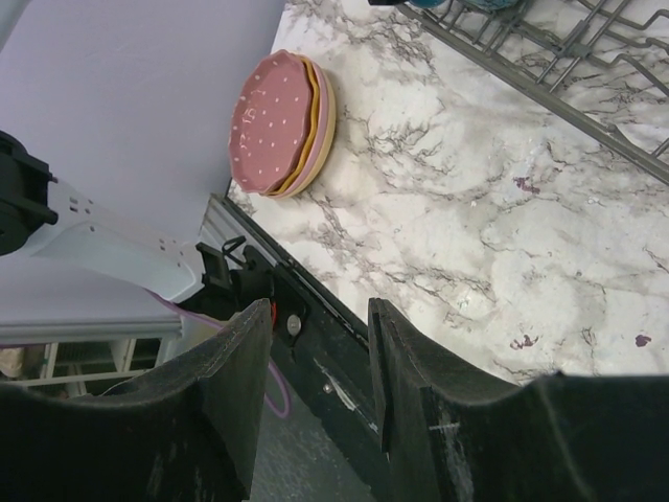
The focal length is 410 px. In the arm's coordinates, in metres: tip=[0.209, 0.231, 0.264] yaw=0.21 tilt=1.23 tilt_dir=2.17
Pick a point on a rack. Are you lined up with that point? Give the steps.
Rack: at (554, 49)
Where the gripper would land if lowered straight down: (573, 317)
Offset right in the picture: about 0.018 m (measured parallel to the ground, though from here the point appears left of the landing spot)
Offset up in the picture: about 0.212 m
Picture right, in the arm's axes = (cos(yaw), sin(yaw)) = (cos(0.21), sin(0.21)) = (0.978, 0.208)
Picture up, in the arm's axes = (-sin(yaw), cos(yaw)) = (-0.208, 0.978)
Move = offset right * picture right + offset up * picture up = 0.018 * (0.978, 0.208) + 0.212 * (-0.208, 0.978) = (-0.026, 0.211) m
Goal = tip + move = (0.209, 0.231) + (-0.026, 0.211) = (0.183, 0.442) m
Distance to move = sqrt((-0.026)^2 + 0.211^2) = 0.213 m
Lined up (within 0.02 m)? 0.213 >= 0.02, so no
